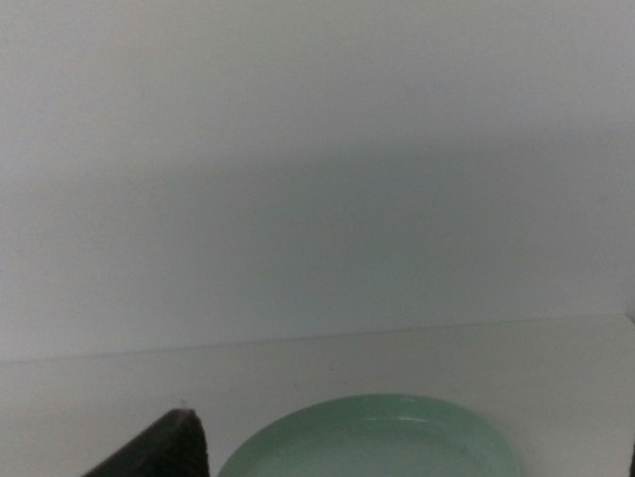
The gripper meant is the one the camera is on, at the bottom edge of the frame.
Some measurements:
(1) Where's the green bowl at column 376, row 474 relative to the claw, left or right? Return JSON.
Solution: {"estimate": "left"}
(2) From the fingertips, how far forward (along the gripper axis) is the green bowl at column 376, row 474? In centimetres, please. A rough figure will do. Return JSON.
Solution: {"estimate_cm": 28}
